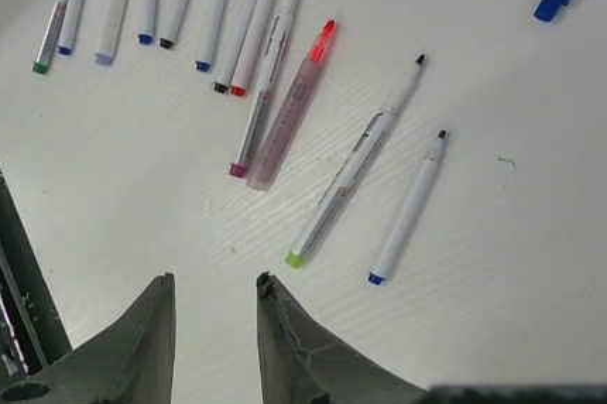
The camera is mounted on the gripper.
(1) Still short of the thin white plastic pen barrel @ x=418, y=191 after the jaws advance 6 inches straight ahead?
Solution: Nope.
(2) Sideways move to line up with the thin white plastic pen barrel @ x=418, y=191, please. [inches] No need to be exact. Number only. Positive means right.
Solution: 4
